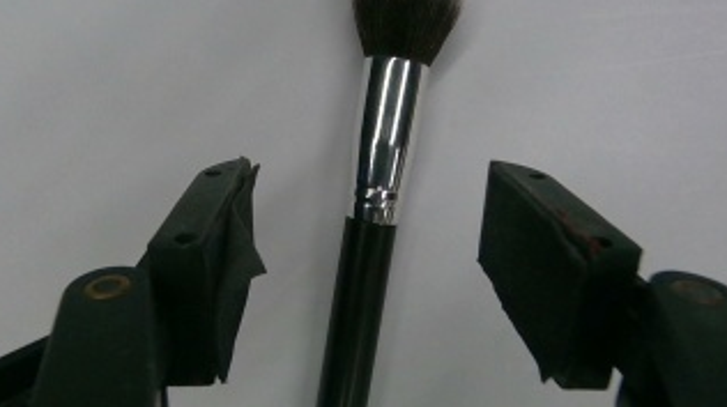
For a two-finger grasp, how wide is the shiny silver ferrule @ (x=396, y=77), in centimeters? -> 1.8 cm
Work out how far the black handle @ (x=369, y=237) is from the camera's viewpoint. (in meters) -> 0.155 m
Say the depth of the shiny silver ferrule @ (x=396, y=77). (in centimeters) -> 15.2 cm
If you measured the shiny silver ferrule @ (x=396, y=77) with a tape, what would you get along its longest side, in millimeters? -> 50 mm
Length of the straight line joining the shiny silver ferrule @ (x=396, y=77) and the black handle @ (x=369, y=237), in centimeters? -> 5.0 cm
